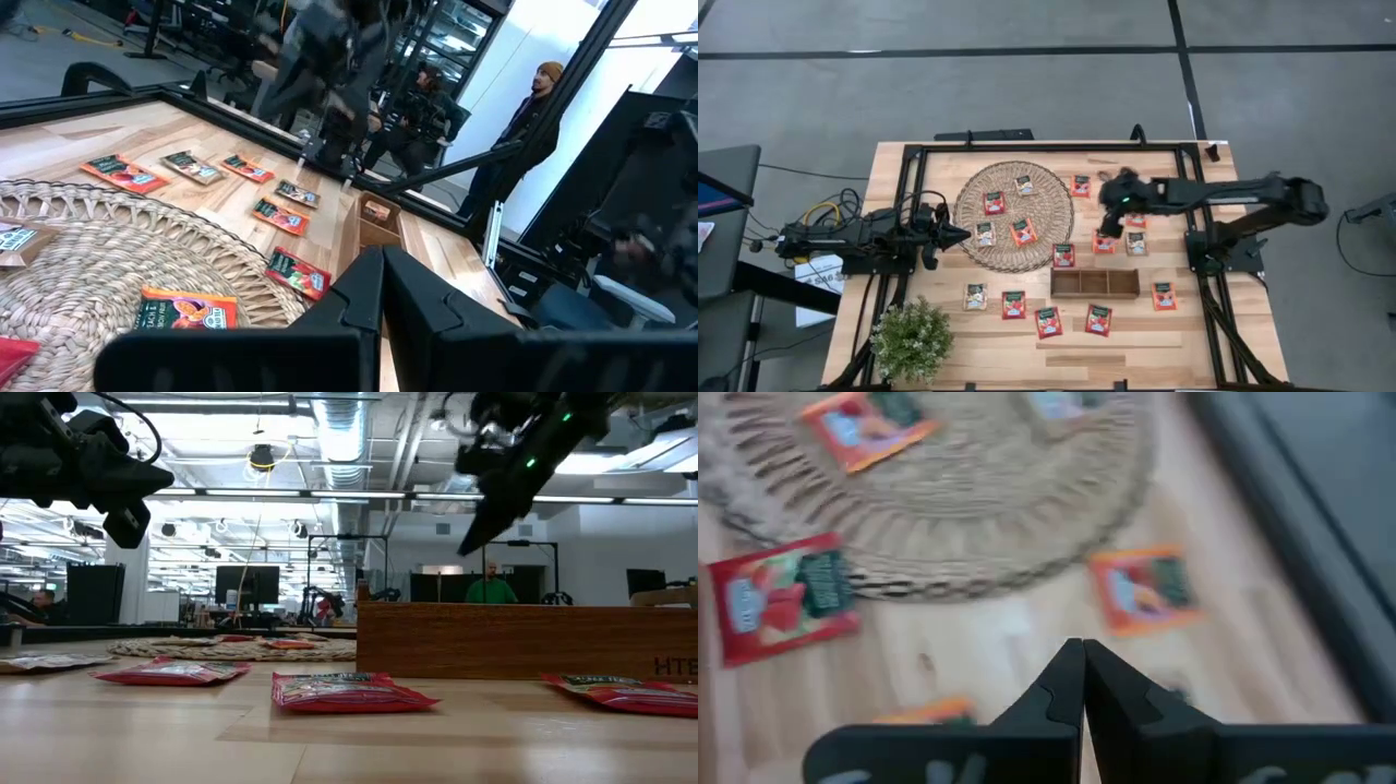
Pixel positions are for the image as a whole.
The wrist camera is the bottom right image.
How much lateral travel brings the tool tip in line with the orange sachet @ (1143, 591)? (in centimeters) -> 6.5 centimeters right
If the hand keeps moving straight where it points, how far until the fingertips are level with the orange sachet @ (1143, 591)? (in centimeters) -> 16.3 centimeters
